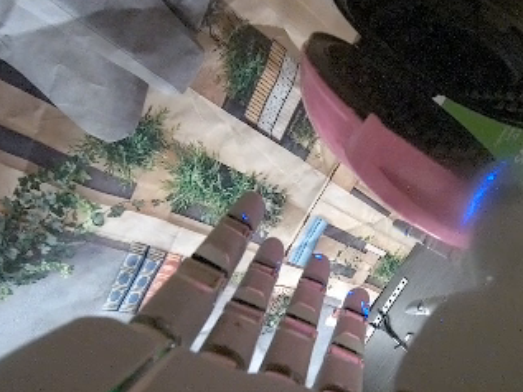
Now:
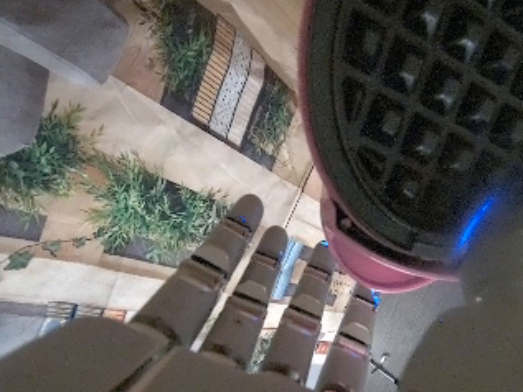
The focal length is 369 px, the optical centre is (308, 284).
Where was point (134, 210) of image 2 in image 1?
[195, 183]
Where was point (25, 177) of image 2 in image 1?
[126, 155]
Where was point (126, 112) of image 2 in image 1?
[196, 114]
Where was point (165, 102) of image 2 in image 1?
[226, 107]
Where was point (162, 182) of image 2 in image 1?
[217, 164]
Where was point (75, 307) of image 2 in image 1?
[148, 248]
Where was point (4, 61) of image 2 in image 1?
[121, 78]
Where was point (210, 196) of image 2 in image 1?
[253, 177]
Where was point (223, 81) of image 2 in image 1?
[271, 90]
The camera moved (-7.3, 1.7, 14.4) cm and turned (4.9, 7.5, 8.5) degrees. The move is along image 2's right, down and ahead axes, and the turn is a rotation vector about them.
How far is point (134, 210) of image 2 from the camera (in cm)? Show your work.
Match in image 1: (195, 183)
Lens distortion: small, but non-square pixels can throw off triangulation
Depth by eye: about 47.6 cm
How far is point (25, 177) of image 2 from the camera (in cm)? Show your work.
Match in image 1: (126, 155)
Lens distortion: small, but non-square pixels can throw off triangulation
Depth by eye: about 37.8 cm
